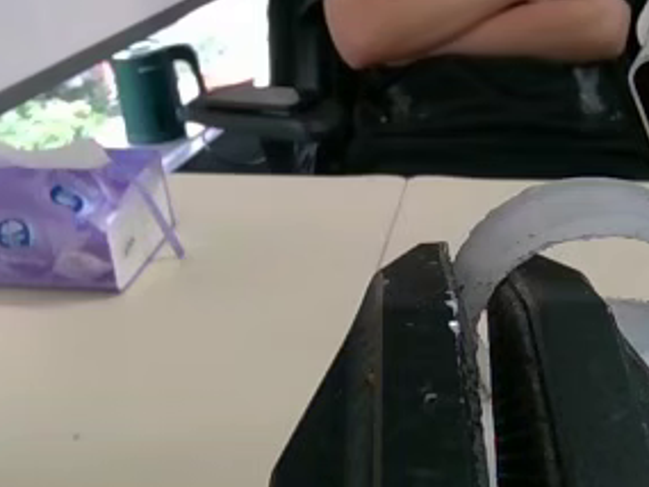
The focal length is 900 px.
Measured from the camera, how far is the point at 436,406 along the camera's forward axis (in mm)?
69

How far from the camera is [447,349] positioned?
75mm

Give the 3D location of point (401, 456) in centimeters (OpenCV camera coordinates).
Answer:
(0.6, 1.5, 6.4)

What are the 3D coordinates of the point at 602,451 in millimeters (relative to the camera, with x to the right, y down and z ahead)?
(20, 15, 65)

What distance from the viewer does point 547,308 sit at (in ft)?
0.262

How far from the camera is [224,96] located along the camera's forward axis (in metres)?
1.174

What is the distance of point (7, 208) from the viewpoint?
1.811 ft

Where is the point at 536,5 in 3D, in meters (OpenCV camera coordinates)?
(0.262, -0.295, 1.093)

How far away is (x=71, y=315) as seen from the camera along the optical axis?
0.546m

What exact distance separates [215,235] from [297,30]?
0.837 m

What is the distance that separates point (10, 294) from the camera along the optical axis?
1.876 feet

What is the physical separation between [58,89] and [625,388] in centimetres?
121.2

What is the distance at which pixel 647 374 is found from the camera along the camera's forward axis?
2.97 inches

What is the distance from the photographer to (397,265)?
0.089 meters
